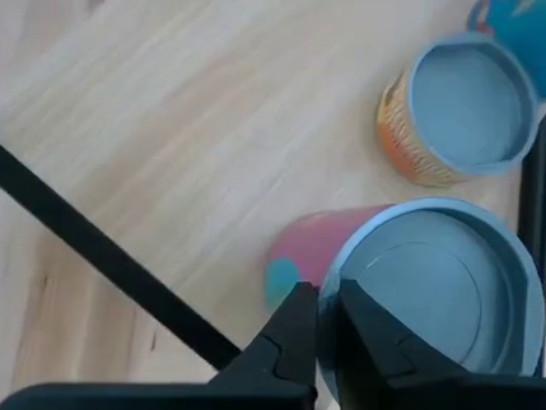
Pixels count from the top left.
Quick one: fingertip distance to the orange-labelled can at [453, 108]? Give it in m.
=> ~0.12 metres.
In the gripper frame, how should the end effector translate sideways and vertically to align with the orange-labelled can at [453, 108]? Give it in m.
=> Go 0.07 metres to the right and 0.04 metres up.
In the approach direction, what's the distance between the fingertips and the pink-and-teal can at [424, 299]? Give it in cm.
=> ~1 centimetre.
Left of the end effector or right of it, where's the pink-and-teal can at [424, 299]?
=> Right.
